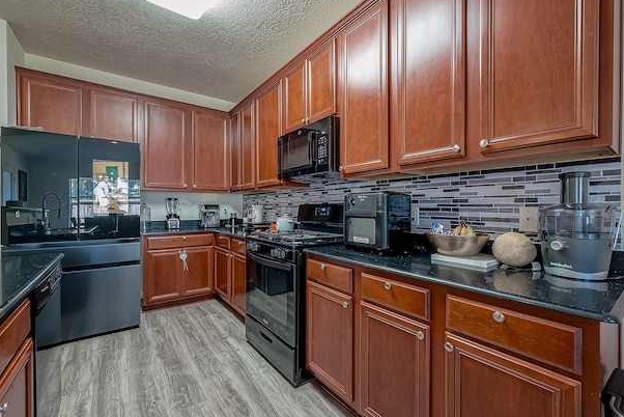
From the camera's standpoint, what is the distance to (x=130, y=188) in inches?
103

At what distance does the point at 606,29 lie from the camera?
38.3 inches

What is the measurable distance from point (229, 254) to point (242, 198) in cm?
137

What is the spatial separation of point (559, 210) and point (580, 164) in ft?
1.07

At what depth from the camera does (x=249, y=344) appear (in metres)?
2.35

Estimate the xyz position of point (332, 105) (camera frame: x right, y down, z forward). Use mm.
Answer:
(141, -737, 2064)

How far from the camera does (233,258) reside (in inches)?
112

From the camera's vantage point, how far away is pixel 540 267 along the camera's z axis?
3.99 ft

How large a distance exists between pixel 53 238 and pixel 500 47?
3.20m

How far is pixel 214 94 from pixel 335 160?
2.47m

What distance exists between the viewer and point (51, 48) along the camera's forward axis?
2.56m

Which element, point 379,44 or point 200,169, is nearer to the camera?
point 379,44

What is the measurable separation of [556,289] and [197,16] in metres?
2.32

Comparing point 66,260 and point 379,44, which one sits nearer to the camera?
point 379,44

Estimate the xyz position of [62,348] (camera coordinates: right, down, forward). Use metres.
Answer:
(-2.00, 1.12, 2.26)

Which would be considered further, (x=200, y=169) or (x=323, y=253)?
(x=200, y=169)

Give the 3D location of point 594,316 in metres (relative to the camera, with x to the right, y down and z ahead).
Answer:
(0.71, 0.27, 0.75)

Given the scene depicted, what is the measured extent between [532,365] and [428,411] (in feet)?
1.56

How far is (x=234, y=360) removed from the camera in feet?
6.94

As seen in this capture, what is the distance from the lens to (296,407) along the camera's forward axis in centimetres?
165

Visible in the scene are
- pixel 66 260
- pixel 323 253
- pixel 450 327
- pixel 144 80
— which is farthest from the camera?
pixel 144 80

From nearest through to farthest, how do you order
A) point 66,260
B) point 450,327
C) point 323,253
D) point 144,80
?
1. point 450,327
2. point 323,253
3. point 66,260
4. point 144,80

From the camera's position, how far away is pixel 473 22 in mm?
1289
